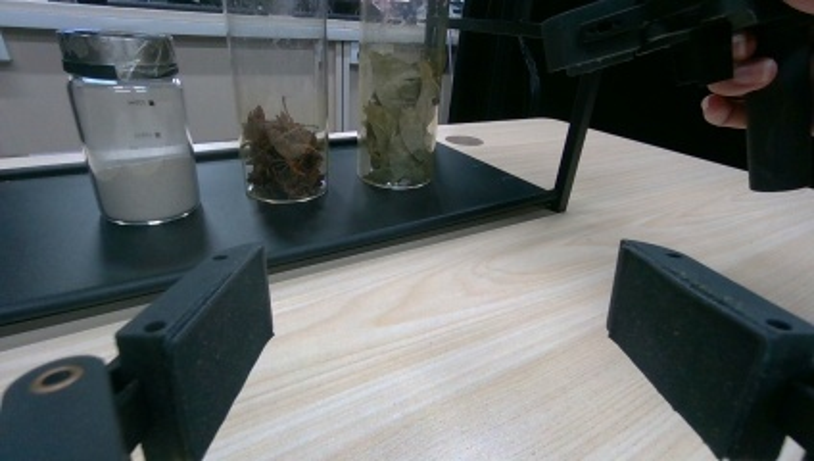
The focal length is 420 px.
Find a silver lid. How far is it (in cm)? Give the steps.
Location: (102, 54)
Opposite edges: (118, 33), (118, 77)
Span in pixels = 77 - 33 = 44 px
Physical span ≈ 2.2 cm
Distance = focal length × physical span / span in pixels = 420 × 2.2 / 44 = 21.0 cm
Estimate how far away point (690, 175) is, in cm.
46.8
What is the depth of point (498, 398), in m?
0.17
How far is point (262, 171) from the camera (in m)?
0.29
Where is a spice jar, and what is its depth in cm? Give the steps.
Location: (125, 93)
Opposite edges: (114, 33), (149, 224)
Span in pixels = √((149 - 114)² + (224 - 33)²) = 194 px
Physical span ≈ 10.6 cm
Distance = focal length × physical span / span in pixels = 420 × 10.6 / 194 = 22.9 cm
